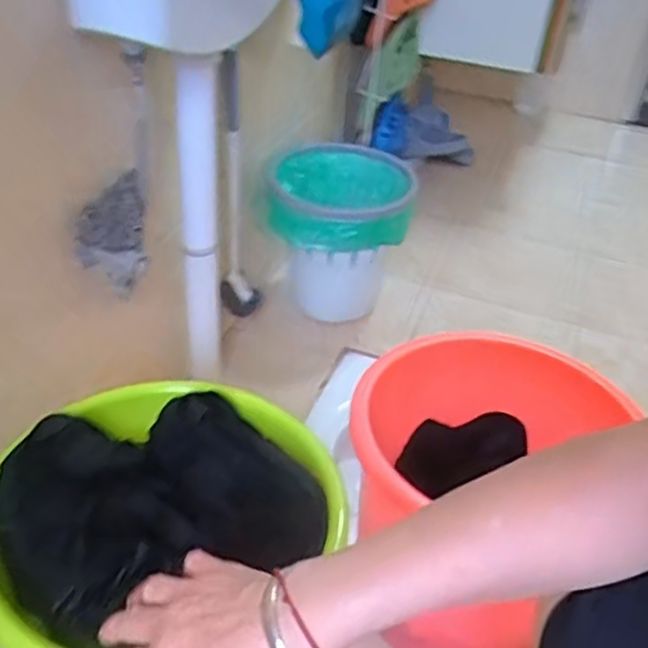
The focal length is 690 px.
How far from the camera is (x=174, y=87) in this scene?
826mm

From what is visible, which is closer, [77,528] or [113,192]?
[77,528]

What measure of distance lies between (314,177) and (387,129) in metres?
0.375

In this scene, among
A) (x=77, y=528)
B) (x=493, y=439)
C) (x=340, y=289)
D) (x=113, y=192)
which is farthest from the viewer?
(x=340, y=289)

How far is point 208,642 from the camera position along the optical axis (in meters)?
0.371

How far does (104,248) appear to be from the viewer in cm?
78.0

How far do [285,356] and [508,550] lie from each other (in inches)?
36.25

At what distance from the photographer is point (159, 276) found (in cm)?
97.0

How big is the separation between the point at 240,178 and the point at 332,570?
0.813m

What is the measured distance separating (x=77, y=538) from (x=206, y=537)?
10.2cm

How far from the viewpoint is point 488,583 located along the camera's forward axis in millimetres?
345

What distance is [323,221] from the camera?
1.141 m

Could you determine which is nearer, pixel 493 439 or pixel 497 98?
pixel 493 439

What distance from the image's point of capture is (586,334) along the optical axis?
54.12 inches

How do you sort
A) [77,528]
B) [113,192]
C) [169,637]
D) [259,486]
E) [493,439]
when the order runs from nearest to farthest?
1. [169,637]
2. [77,528]
3. [259,486]
4. [113,192]
5. [493,439]

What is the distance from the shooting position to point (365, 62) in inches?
55.39

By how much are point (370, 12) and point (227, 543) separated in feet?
3.659

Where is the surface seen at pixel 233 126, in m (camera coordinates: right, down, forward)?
(-0.131, -0.283, 0.996)

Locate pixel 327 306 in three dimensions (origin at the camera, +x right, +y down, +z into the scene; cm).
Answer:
(0.7, -3.3, 127.8)

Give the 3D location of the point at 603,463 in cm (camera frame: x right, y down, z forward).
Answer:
(13.9, 6.9, 34.4)

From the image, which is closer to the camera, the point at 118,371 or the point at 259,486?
the point at 259,486

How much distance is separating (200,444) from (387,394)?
338mm

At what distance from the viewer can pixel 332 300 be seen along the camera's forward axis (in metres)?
1.271
